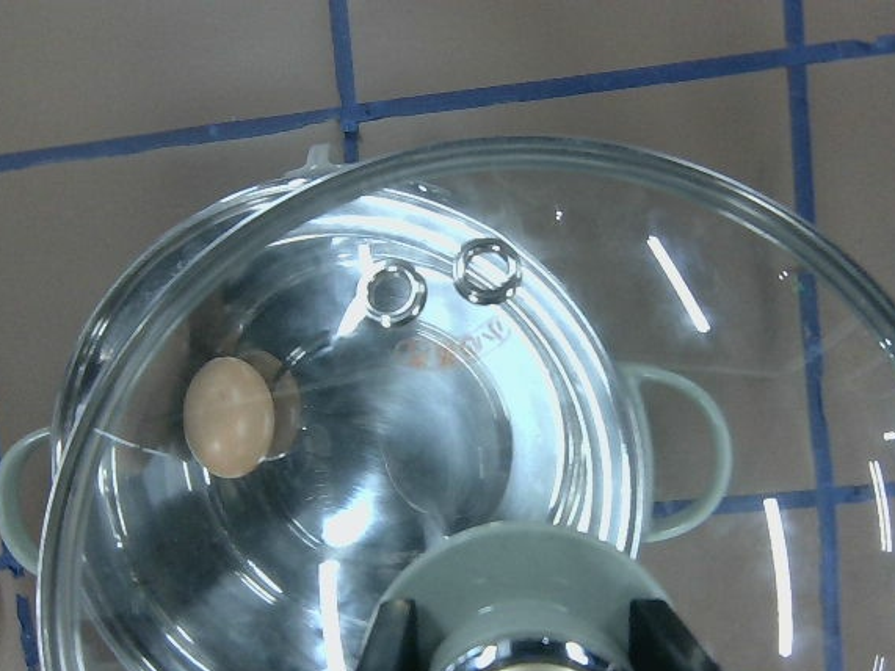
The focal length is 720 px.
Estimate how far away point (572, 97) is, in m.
0.392
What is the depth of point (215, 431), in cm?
24.3
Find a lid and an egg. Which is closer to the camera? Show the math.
Lid: at (718, 336), depth ≈ 39.0 cm
Egg: at (237, 419), depth ≈ 24.4 cm
Depths: 24.4 < 39.0
Answer: egg
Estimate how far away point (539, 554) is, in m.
0.155
